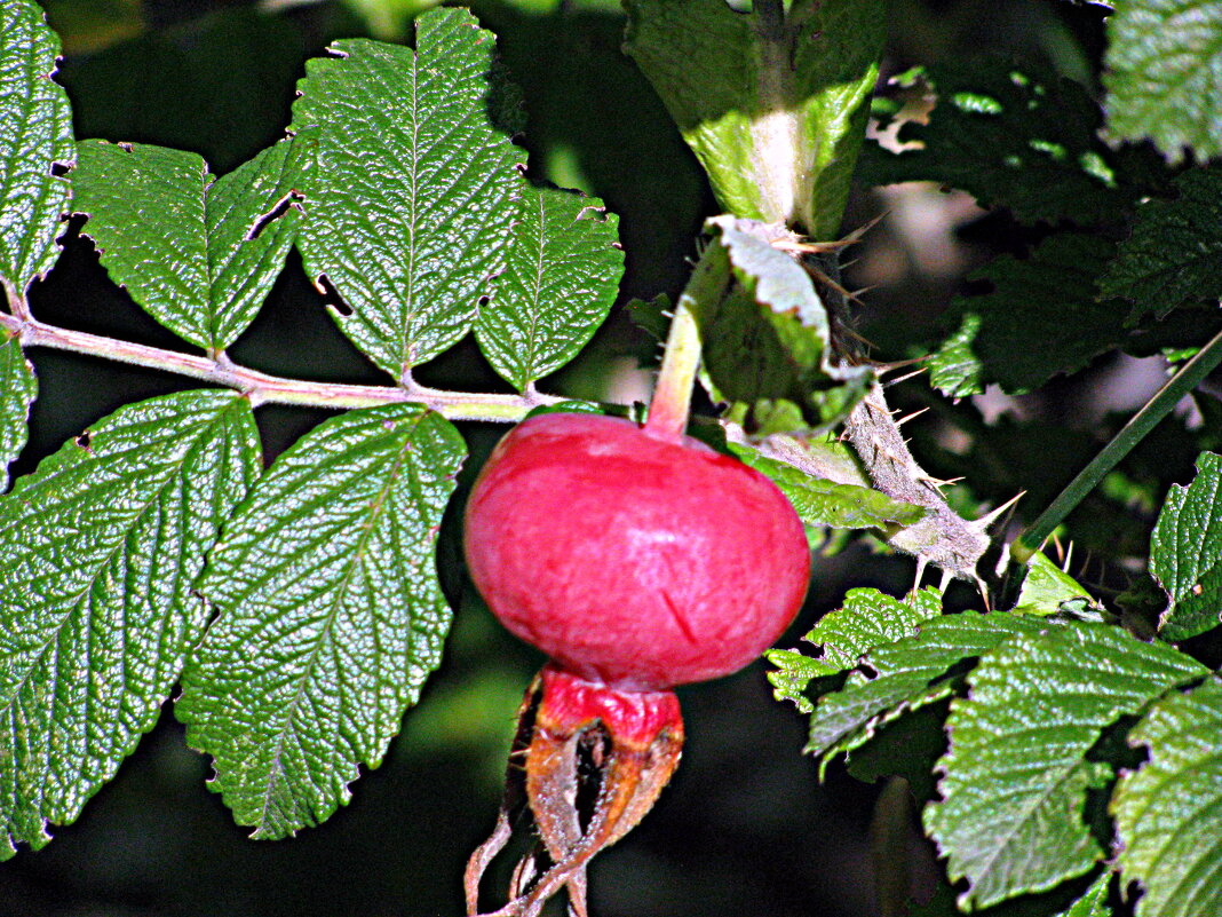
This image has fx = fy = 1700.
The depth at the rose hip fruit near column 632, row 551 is 0.113 metres.
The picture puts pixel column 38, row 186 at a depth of 0.137 metres.
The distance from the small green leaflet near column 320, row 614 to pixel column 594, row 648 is 0.026 metres.
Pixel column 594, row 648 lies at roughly 0.116 metres from the camera.
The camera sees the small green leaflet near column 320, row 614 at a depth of 0.130 metres.
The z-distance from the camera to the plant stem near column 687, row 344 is 0.120 metres.
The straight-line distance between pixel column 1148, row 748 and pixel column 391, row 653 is 0.056 metres.
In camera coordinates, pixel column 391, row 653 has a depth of 0.130 metres.
